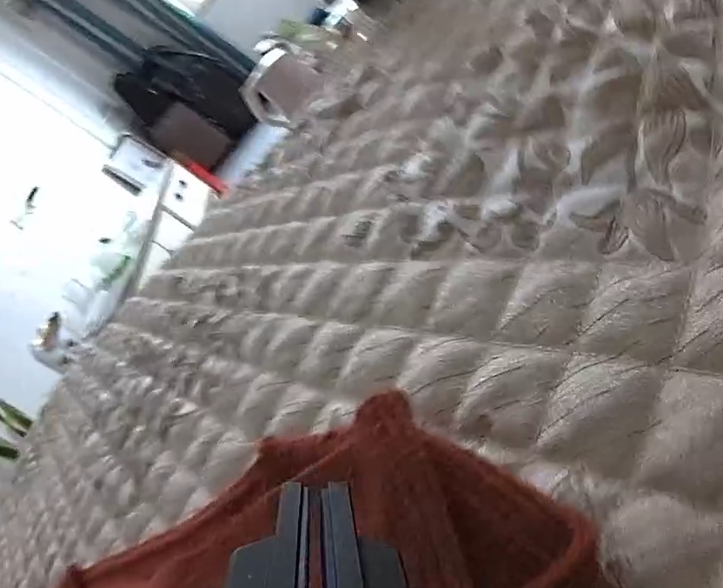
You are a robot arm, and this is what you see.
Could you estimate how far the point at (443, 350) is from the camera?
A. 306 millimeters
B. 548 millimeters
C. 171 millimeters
C
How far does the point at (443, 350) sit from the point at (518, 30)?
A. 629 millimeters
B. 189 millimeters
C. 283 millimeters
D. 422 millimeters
B
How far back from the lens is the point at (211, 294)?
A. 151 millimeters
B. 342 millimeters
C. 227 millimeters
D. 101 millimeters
B
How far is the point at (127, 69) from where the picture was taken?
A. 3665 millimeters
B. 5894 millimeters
A
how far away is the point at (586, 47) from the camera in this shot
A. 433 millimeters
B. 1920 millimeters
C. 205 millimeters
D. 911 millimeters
C
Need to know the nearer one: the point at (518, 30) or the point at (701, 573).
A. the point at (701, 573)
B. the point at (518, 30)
A
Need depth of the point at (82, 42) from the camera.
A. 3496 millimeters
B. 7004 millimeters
A
